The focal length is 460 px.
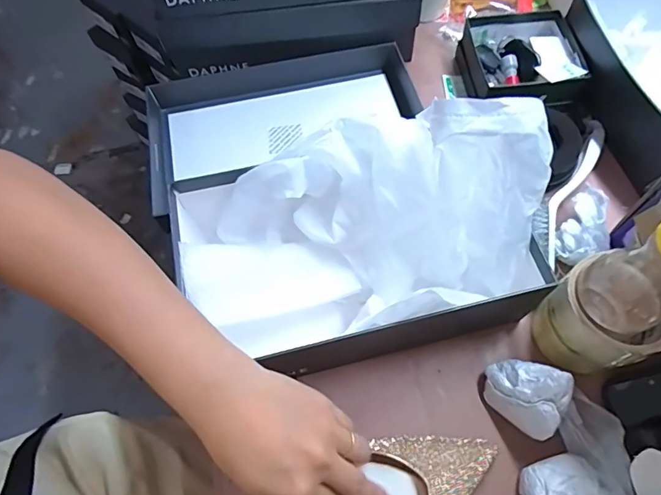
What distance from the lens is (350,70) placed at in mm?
573

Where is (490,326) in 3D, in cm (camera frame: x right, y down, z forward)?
(15.3, 7.5, 42.9)

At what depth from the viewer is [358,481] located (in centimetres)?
30.6

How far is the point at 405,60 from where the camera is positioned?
585 millimetres

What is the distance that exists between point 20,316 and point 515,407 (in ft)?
3.871

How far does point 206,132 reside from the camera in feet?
1.996

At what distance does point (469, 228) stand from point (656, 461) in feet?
0.776

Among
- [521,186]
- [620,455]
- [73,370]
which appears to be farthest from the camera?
[73,370]

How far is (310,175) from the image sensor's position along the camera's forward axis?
0.397 meters

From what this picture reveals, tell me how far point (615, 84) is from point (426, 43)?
0.234 metres

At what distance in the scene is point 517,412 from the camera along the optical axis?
1.235 feet

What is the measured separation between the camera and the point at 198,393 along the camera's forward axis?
0.290m

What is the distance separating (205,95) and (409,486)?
468 mm

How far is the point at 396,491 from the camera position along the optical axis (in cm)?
34.0

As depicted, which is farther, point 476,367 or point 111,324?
point 476,367

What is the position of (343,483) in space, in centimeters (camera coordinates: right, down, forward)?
(0.9, 15.1, 29.7)

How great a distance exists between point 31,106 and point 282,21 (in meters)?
1.317

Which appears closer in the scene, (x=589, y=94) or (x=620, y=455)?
(x=620, y=455)

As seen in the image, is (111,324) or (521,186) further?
(521,186)

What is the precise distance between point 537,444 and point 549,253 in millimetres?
172

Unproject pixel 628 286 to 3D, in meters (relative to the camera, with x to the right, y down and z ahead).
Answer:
(0.216, 0.028, 0.321)

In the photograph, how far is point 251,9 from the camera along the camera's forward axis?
19.53 inches

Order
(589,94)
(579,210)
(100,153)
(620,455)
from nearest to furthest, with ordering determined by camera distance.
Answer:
1. (620,455)
2. (579,210)
3. (589,94)
4. (100,153)
